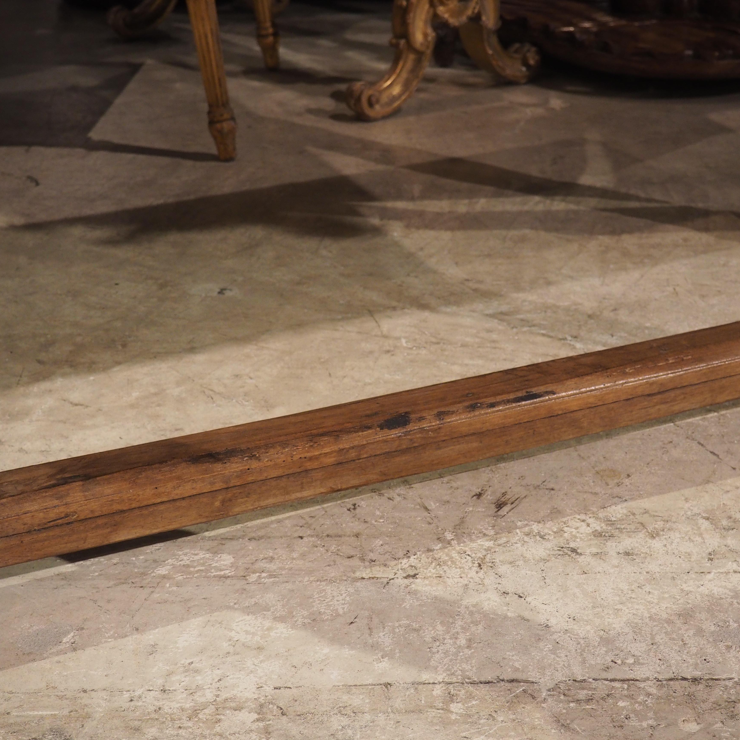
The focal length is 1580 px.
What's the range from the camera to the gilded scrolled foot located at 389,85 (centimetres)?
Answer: Somewhere near 218.3cm.
